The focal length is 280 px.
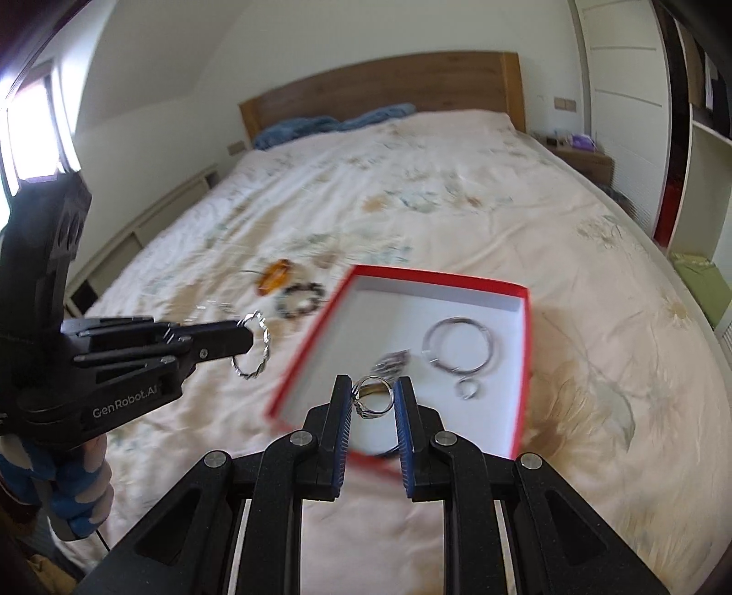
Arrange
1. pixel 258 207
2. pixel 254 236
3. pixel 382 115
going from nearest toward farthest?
pixel 254 236
pixel 258 207
pixel 382 115

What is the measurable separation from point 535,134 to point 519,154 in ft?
3.356

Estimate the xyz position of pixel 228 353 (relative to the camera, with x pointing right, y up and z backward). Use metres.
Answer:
(-0.084, -0.024, -0.149)

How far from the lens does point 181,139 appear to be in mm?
1445

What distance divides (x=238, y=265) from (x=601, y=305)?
0.586 m

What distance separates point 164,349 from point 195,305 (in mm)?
411

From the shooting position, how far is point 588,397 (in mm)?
190

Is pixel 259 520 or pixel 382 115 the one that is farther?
pixel 382 115

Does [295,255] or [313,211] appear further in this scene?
[313,211]

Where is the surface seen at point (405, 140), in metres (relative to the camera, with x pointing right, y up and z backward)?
(0.136, 0.717, -1.019)

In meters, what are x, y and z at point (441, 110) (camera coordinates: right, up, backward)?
(0.407, 1.200, -1.334)

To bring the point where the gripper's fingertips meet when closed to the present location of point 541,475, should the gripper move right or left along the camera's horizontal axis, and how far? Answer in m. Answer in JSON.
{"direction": "right", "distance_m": 0.045}

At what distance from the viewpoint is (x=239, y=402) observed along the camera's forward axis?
0.928 ft

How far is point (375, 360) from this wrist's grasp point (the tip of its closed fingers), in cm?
15.6

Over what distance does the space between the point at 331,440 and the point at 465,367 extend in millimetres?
204

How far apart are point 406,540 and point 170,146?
2337 millimetres

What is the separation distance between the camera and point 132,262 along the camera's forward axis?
82.9 centimetres

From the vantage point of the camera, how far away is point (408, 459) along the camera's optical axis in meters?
0.075

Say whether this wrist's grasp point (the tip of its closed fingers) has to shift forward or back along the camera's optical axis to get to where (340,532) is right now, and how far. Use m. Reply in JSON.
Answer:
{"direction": "forward", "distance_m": 0.036}

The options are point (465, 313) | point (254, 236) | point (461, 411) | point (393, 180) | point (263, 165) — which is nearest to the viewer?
point (461, 411)

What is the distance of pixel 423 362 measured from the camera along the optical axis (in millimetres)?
271

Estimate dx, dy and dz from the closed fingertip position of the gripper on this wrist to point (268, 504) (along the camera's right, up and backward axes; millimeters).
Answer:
(-25, -8, 78)

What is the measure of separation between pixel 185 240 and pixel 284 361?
74.3cm

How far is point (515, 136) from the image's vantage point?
953 mm

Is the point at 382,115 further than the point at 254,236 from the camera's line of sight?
Yes

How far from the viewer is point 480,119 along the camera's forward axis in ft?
3.422

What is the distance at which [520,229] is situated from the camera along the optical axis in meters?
0.377
